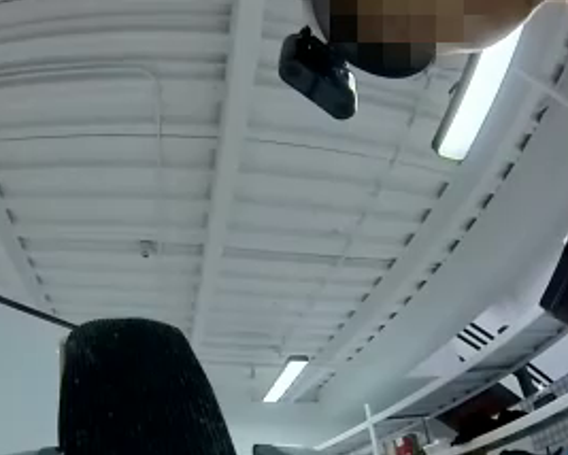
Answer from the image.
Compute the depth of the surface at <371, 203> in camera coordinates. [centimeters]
241.3
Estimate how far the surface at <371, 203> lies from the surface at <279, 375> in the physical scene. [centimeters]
196.4
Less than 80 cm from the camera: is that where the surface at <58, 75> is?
no
